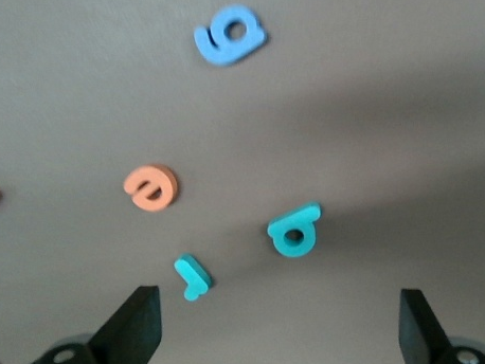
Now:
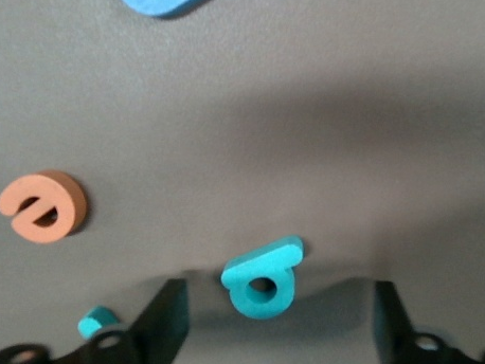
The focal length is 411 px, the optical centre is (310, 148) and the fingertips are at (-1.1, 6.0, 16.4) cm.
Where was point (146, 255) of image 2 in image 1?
[216, 217]
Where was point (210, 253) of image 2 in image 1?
[259, 214]
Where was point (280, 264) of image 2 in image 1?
[305, 220]
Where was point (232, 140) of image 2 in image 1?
[272, 137]
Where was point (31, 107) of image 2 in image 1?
[142, 123]
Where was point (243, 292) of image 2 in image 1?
[281, 240]
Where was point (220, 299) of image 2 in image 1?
[267, 245]
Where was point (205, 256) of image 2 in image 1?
[256, 216]
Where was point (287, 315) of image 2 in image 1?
[311, 255]
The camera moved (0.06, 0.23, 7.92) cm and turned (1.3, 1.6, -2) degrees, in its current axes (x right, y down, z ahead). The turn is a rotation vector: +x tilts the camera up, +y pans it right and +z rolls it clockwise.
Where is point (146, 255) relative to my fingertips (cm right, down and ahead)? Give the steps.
Match in image 1: (216, 217)
Lens distortion: small
Without the rotation = (216, 217) rotated by (-1.3, -1.6, 2) degrees = (201, 224)
Parallax in x = 201 - 146 = 55 px
Pixels from centre = 201 - 310 = -109 px
Depth = (focal length · move right - pixels from centre · move ahead) / parallax = (411 · 0.06 - (-109) · 7.92) / 55 = (24.66 - (-863.28)) / 55 = 887.94 / 55 = 16.1 cm
Right of the camera = (x - centre x) · depth / focal length = (146 - 310) · 16.1 / 411 = -6.4 cm
Down from the camera = (y - centre y) · depth / focal length = (255 - 148) · 16.1 / 411 = 4.2 cm
Offset = (right, down, depth) - fingertips = (-6.4, 4.2, 16.1) - (-1.1, 6.0, 16.4) = (-5.3, -1.8, -0.3) cm
Between the fingers? no
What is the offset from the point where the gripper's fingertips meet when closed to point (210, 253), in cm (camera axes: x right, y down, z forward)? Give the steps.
Match in image 1: (259, 214)
Lens distortion: small
Without the rotation = (259, 214) rotated by (-1.3, -1.6, 2) degrees = (245, 222)
Parallax in x = 245 - 210 = 35 px
Pixels from centre = 245 - 310 = -65 px
Depth = (focal length · move right - pixels from centre · move ahead) / parallax = (411 · 0.06 - (-65) · 7.92) / 35 = (24.66 - (-514.8)) / 35 = 539.46 / 35 = 15.4 cm
Right of the camera = (x - centre x) · depth / focal length = (210 - 310) · 15.4 / 411 = -3.7 cm
Down from the camera = (y - centre y) · depth / focal length = (253 - 148) · 15.4 / 411 = 3.9 cm
Offset = (right, down, depth) - fingertips = (-3.7, 3.9, 15.4) - (-1.1, 6.0, 16.4) = (-2.6, -2.1, -1.0) cm
Between the fingers? no
